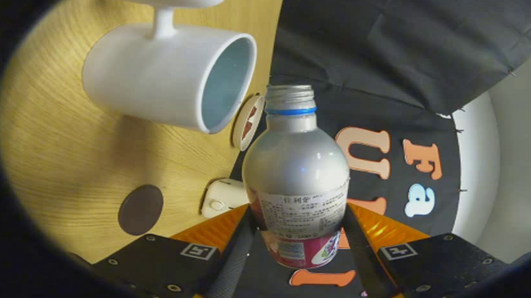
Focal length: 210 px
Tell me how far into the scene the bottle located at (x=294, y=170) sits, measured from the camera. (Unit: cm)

10.1 centimeters

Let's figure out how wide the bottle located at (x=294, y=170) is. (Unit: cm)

5.9 centimeters

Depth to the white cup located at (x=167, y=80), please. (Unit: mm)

75 millimeters

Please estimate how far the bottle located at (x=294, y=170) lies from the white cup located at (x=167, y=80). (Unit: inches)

3.0 inches

